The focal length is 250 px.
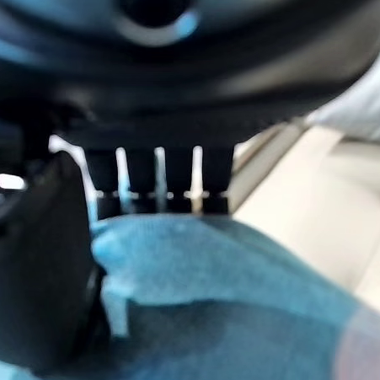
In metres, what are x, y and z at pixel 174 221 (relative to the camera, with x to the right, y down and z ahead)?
(-0.007, 0.014, 0.105)

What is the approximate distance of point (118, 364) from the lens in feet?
0.261

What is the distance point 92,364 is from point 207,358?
1.49 inches

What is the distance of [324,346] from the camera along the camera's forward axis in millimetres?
99

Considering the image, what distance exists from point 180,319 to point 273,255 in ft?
0.158

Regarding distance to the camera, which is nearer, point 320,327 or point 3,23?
point 3,23

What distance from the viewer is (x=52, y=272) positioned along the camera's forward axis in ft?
0.204

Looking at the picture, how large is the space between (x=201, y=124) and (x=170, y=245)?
5.4 cm

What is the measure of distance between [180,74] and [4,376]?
0.099 m

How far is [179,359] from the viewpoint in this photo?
3.24 inches

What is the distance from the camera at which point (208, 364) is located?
3.27 inches

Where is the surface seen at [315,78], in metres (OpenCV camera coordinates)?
(0.027, -0.024, 0.058)

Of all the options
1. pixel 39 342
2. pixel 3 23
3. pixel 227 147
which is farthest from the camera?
pixel 227 147

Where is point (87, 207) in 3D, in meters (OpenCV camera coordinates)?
(-0.032, 0.006, 0.077)

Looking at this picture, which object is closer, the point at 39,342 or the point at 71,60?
the point at 71,60

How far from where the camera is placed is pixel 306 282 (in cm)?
10.7

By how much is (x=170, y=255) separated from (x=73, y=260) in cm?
4.0

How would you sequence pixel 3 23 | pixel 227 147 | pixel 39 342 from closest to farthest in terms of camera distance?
pixel 3 23 → pixel 39 342 → pixel 227 147

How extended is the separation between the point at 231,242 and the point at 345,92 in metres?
0.066

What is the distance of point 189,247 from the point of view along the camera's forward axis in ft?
0.329

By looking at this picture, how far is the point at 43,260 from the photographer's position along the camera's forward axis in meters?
0.058

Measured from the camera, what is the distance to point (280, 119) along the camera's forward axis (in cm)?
6.6

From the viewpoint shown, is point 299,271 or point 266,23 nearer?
point 266,23
